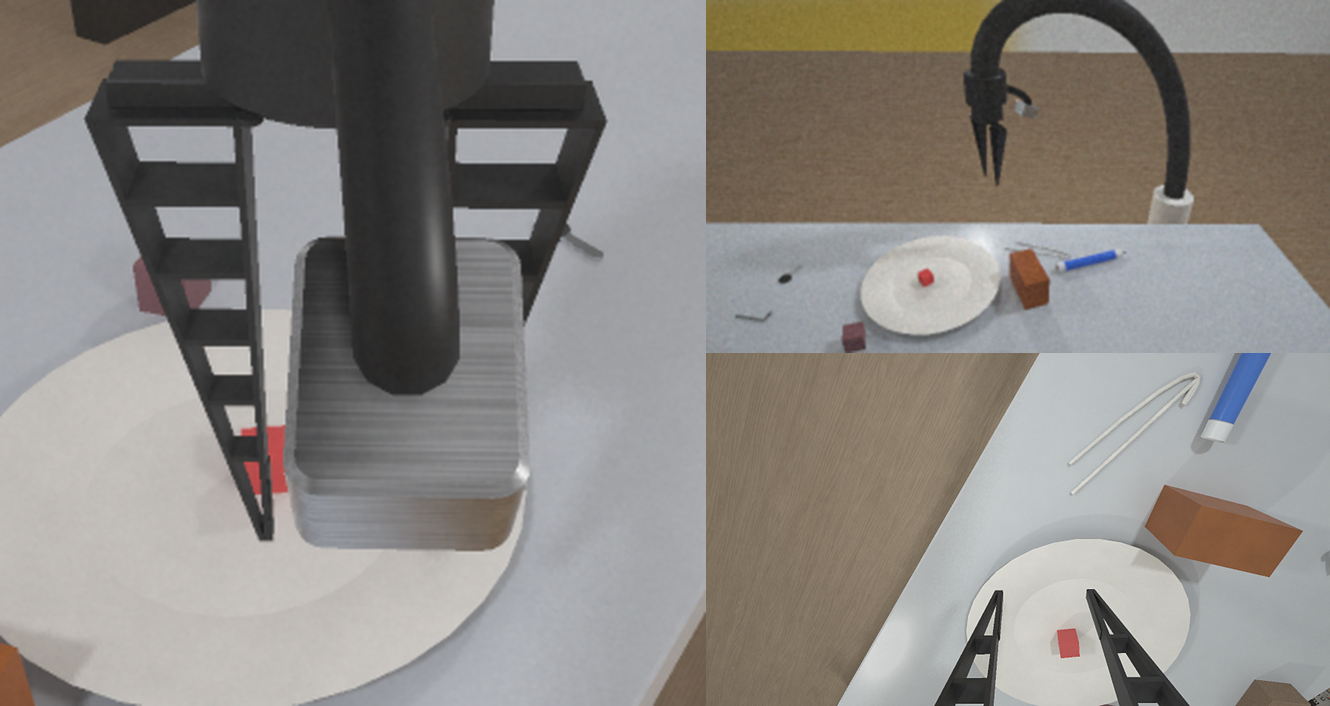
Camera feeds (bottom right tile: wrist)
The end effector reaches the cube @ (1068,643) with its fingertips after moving 0.041 m to the right, 0.158 m down and 0.115 m forward.
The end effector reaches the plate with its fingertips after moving 0.035 m to the right, 0.124 m down and 0.136 m forward.
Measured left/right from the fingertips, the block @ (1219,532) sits 0.140 m to the right.
